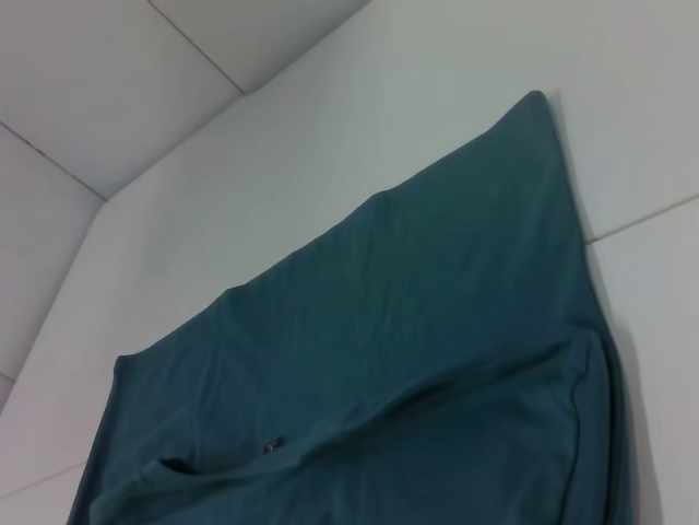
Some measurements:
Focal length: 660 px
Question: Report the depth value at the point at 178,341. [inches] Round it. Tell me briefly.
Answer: The estimated depth of the point at 178,341 from the camera is 27 in.

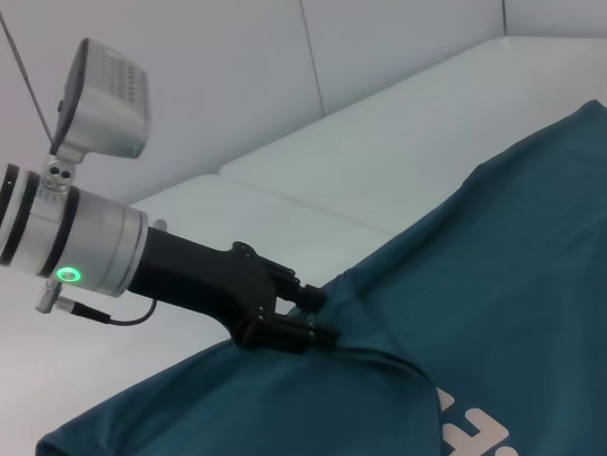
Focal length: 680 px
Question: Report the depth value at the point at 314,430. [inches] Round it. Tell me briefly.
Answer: The estimated depth of the point at 314,430 from the camera is 17 in.

